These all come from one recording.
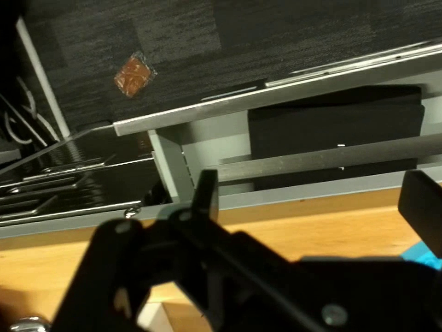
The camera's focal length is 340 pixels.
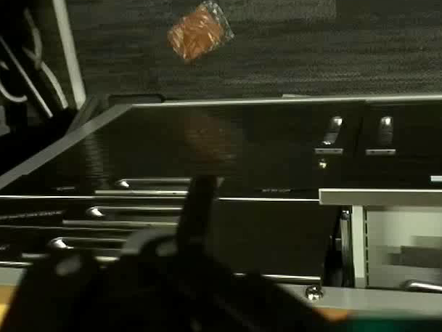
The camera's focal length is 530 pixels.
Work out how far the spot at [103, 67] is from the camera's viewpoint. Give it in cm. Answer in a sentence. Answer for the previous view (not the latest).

In camera coordinates, the spot at [103, 67] has a depth of 140.6 centimeters.

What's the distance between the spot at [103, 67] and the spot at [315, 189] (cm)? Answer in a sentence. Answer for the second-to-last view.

The spot at [315, 189] lies at a distance from the spot at [103, 67] of about 126.4 centimeters.

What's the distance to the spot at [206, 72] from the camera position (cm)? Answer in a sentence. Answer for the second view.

The camera sees the spot at [206, 72] at a depth of 151.0 centimeters.

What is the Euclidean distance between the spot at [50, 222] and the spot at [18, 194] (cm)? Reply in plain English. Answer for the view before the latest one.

Straight-line distance, the spot at [50, 222] to the spot at [18, 194]: 24.9 centimeters.

